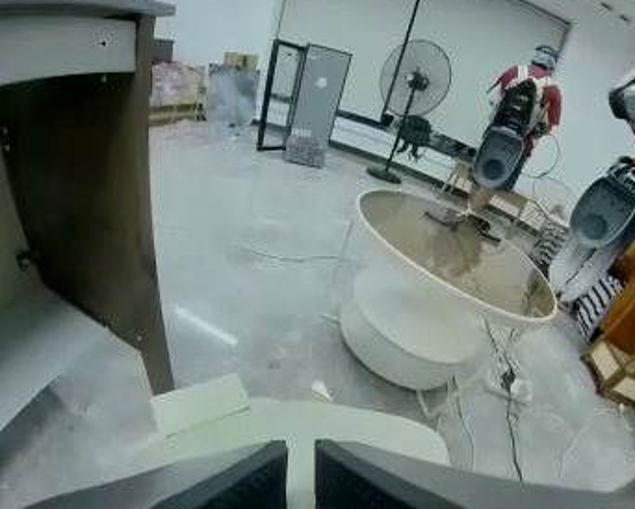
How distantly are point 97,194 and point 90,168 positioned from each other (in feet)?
0.12

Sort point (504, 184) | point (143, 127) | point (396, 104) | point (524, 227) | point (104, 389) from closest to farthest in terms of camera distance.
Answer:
point (143, 127) → point (104, 389) → point (504, 184) → point (396, 104) → point (524, 227)

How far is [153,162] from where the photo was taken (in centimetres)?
196.8

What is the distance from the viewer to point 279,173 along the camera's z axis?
2284 millimetres

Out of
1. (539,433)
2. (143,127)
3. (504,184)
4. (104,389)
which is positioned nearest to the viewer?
(143,127)

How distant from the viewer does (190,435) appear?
0.22 meters

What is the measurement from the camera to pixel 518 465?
25.16 inches

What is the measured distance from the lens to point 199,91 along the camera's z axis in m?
3.77

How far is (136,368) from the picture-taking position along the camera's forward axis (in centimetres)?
63.9

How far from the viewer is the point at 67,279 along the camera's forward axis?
468 mm

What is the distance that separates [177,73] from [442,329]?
456.5 cm

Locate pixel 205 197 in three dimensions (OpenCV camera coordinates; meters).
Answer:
(-0.668, -0.355, 1.620)

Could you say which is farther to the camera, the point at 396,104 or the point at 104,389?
the point at 396,104

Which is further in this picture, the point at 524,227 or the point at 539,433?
the point at 524,227

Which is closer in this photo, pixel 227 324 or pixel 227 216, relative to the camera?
pixel 227 324

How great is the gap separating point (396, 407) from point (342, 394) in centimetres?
17.4

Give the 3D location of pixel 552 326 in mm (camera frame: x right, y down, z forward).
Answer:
(1472, 387, 1434)

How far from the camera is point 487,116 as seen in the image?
3163 mm

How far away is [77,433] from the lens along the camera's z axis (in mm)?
442

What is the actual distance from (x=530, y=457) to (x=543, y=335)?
0.89 m

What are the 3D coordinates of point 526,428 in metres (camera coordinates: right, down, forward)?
(0.778, 0.596, 0.769)

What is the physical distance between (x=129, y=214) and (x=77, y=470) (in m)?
0.59

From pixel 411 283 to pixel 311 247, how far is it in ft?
1.91
